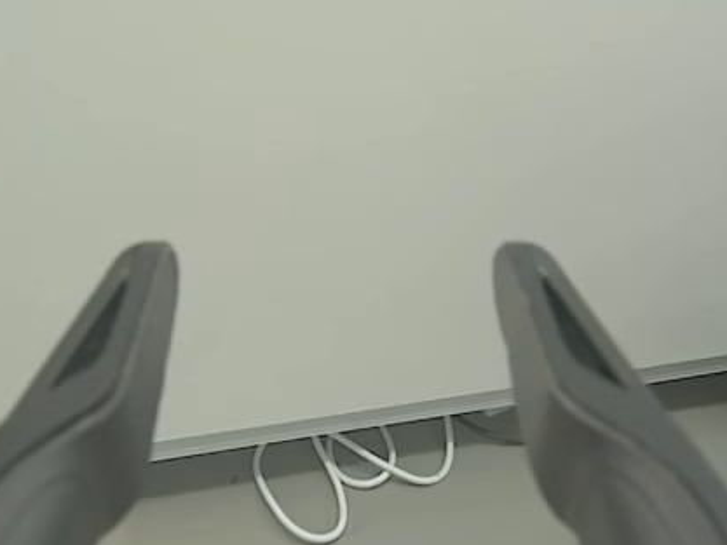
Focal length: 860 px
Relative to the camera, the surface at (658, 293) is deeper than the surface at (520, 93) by 13.1 cm.
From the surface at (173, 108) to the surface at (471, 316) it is 32.2 cm.
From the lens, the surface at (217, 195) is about 66.2 cm away.
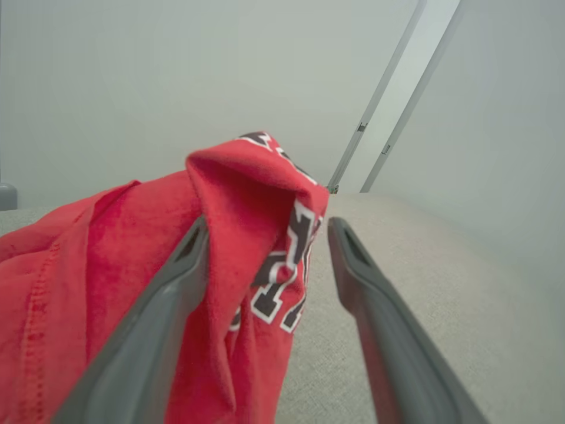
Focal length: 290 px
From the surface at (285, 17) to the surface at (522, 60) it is 64.9 cm.
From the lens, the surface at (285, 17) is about 64.0 cm away.
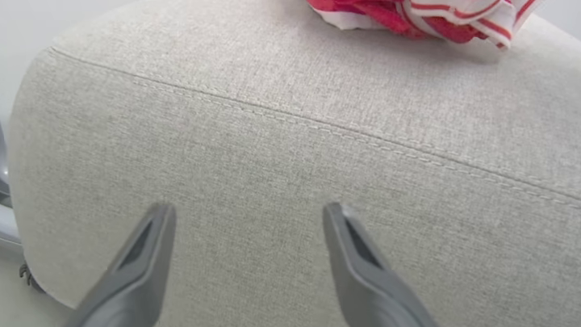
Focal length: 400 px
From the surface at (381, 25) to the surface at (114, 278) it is 27.7 cm.
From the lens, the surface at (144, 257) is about 8.3 cm away.
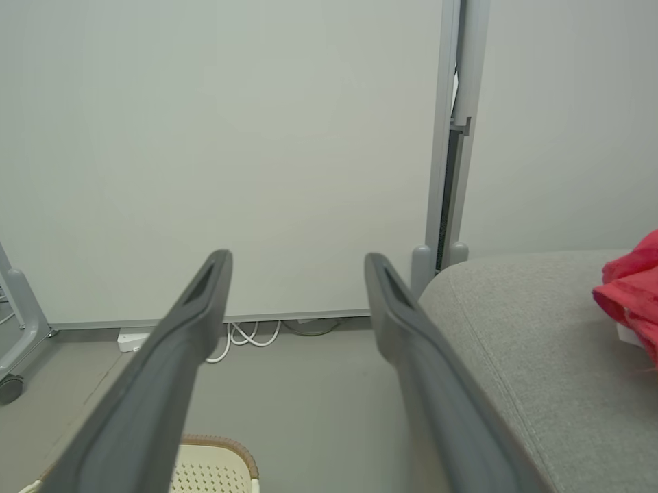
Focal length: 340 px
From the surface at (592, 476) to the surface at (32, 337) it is 104.2 cm.
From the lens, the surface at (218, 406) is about 66.5 cm away.
